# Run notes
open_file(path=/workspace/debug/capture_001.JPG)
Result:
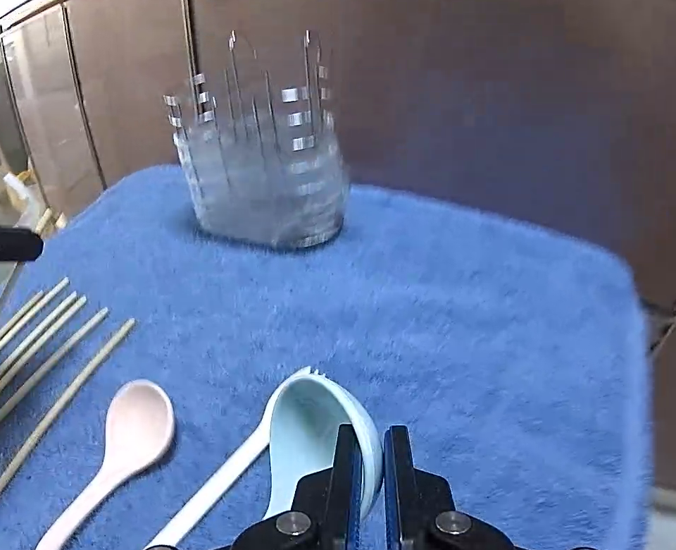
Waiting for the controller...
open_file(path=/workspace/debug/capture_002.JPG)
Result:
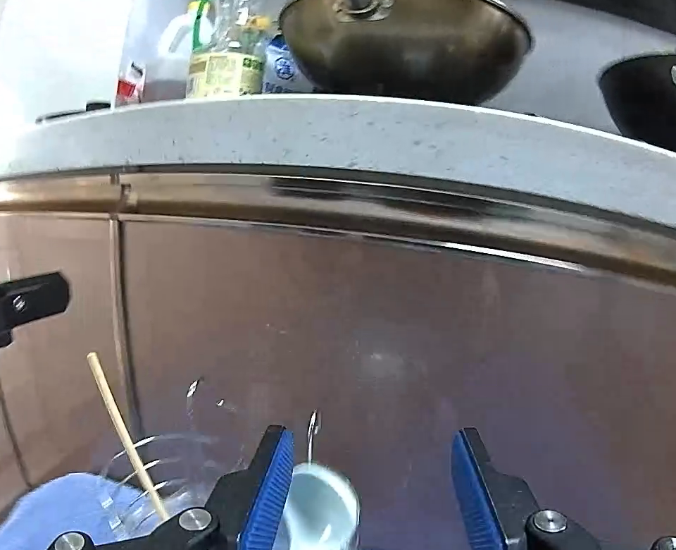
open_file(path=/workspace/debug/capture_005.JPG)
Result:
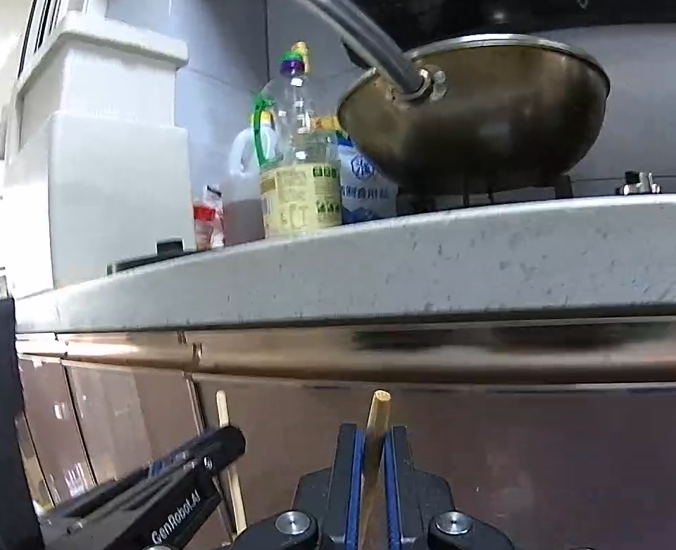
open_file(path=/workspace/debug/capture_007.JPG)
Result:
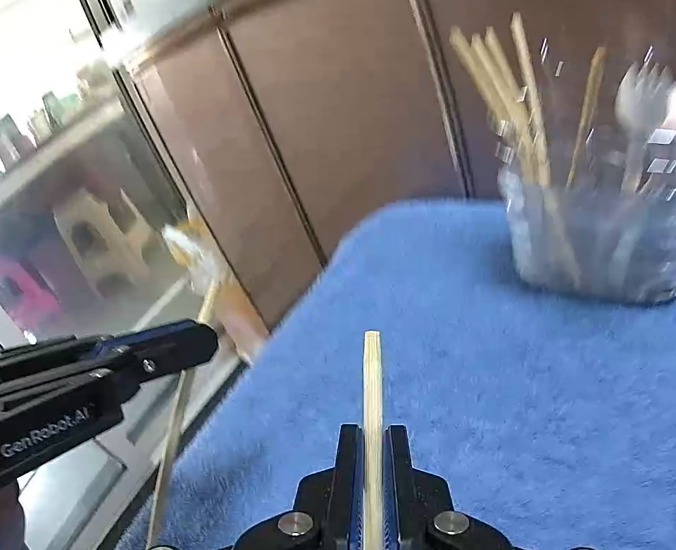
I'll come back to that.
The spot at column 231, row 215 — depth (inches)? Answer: 28.4 in
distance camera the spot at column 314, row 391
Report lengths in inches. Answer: 12.1 in
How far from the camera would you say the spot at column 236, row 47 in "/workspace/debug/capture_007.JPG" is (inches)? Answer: 18.6 in
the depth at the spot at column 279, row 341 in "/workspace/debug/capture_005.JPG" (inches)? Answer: 9.8 in
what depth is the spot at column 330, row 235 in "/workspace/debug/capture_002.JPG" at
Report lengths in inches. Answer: 10.4 in
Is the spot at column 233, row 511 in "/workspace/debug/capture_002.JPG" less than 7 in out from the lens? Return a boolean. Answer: true
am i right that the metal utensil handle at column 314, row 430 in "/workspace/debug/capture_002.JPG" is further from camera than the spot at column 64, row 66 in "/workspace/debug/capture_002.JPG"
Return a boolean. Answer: false
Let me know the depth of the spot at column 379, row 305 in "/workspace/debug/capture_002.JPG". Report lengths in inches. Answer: 10.5 in
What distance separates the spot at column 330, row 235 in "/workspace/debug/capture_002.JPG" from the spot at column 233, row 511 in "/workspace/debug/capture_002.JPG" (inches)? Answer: 8.0 in
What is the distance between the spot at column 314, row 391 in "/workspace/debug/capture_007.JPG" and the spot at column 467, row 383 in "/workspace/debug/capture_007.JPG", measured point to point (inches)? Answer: 4.4 in
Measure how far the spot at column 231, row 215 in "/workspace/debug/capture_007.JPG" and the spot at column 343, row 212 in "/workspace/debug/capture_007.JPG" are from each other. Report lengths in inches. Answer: 9.6 in
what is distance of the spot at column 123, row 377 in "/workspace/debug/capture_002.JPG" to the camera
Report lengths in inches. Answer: 13.4 in
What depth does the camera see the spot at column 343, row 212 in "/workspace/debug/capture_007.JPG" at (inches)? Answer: 22.3 in
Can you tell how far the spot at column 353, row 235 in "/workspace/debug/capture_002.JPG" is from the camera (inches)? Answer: 10.3 in
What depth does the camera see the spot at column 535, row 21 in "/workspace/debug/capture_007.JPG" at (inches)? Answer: 11.2 in
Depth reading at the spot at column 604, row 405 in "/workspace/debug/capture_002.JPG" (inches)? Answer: 9.4 in
